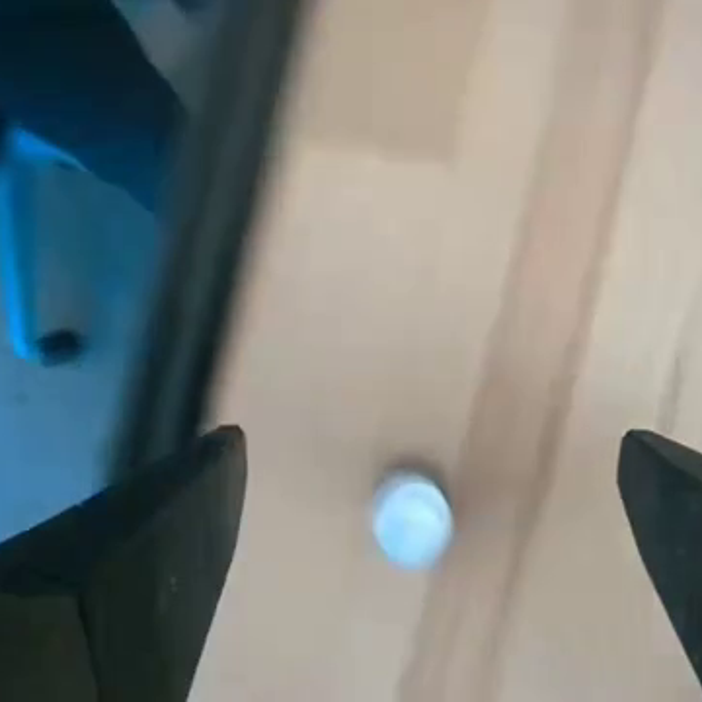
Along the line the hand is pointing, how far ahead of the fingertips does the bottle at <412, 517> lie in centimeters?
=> 3.9 centimeters
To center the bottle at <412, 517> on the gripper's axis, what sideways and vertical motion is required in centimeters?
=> left: 0.0 centimeters and down: 4.0 centimeters
